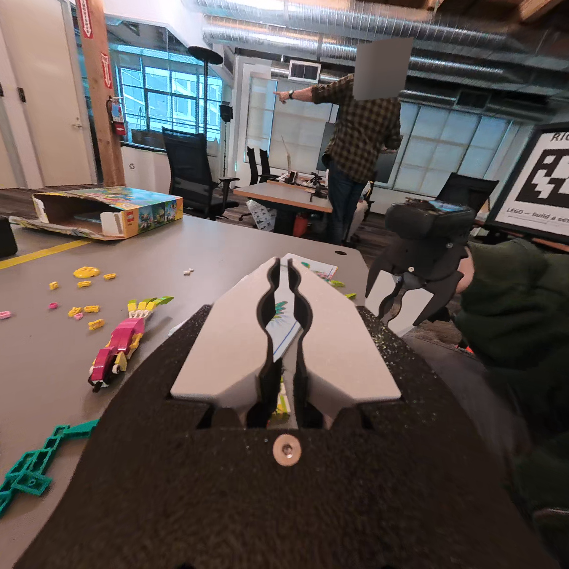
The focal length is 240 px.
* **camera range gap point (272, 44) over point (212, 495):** 4.23 metres
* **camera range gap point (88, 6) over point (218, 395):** 2.32 metres
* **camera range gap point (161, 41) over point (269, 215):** 0.89 metres
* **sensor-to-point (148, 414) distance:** 0.06 metres
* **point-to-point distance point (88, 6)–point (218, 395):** 4.13 metres
